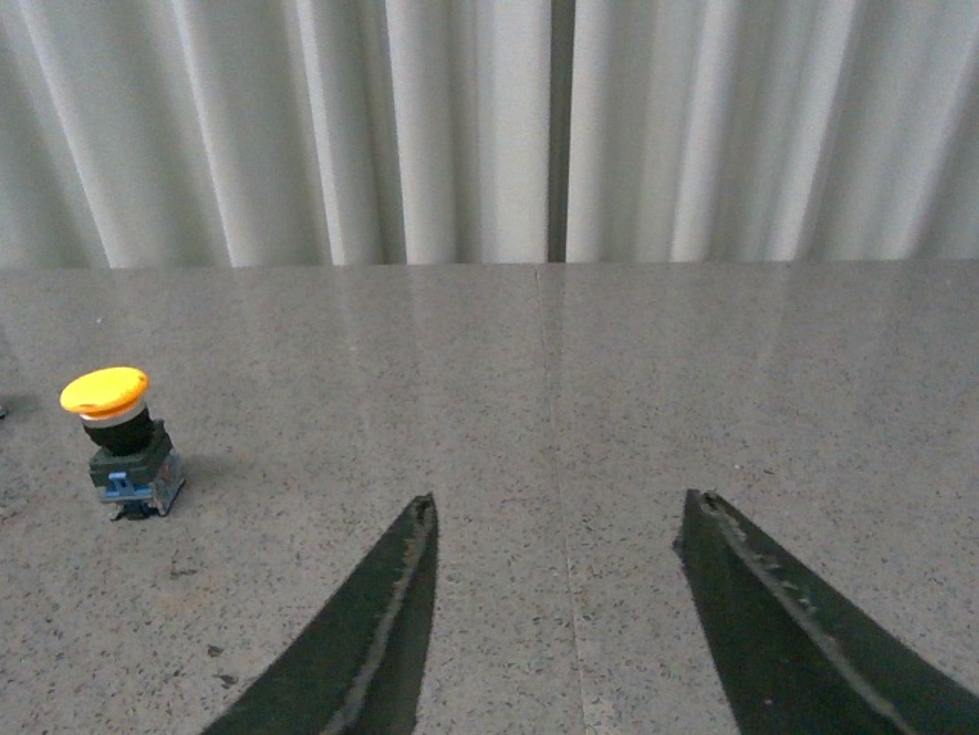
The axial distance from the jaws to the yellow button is 177 mm.
